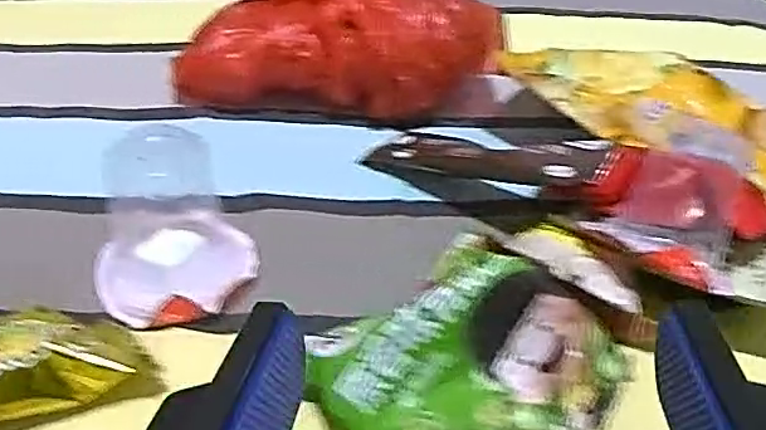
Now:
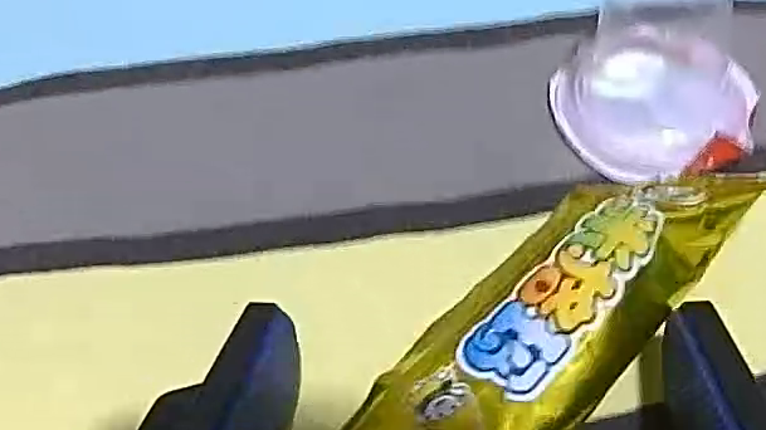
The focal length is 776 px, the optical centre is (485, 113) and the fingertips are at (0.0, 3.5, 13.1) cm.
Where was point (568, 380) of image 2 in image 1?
out of view
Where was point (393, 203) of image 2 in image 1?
out of view
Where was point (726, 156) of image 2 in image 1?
[188, 315]
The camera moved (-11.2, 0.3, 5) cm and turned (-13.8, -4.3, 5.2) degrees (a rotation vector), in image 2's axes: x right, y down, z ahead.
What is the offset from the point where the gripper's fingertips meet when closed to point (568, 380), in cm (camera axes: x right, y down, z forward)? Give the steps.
In image 1: out of view, so can't triangulate
Depth by eye ≈ 10.6 cm
Right of the camera ≈ 1.2 cm
Down from the camera ≈ 3.8 cm
From the fingertips = (right, down, depth) - fingertips = (1.2, 3.8, 10.6) - (0.0, 3.5, 13.1) = (1.2, 0.3, -2.5) cm
Is that point where the fingertips would close? yes
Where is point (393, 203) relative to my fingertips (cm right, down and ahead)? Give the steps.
In image 1: out of view, so can't triangulate
Depth by eye ≈ 15.5 cm
Right of the camera = (x - centre x) * depth / focal length = (393 - 485) * 15.5 / 776 = -1.8 cm
Down from the camera = (y - centre y) * depth / focal length = (203 - 113) * 15.5 / 776 = 1.8 cm
From the fingertips = (right, down, depth) - fingertips = (-1.8, 1.8, 15.5) - (0.0, 3.5, 13.1) = (-1.8, -1.7, 2.4) cm
Is that point where the fingertips would close? no
